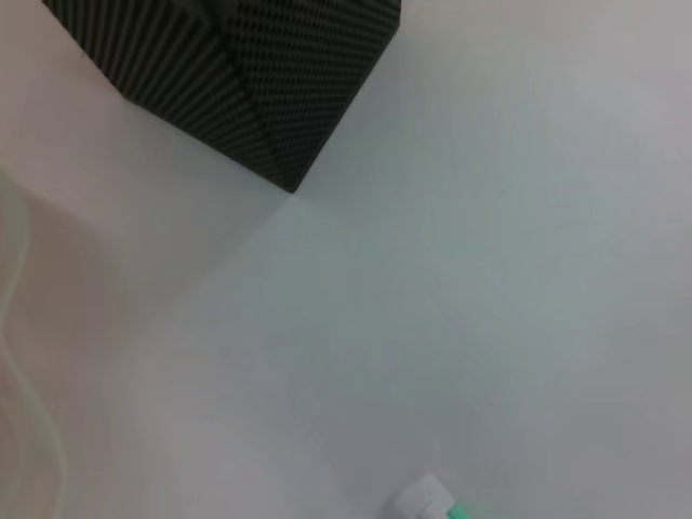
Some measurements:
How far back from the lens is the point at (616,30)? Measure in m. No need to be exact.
Approximately 0.22 m.
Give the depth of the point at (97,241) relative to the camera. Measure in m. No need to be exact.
Roughly 0.22 m.
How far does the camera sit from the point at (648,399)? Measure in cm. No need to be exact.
Somewhere near 20 cm.
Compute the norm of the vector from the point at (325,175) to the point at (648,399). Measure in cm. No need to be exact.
That's roughly 12 cm.
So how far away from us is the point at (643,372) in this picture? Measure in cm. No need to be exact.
Its depth is about 20 cm.
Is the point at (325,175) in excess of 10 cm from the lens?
yes
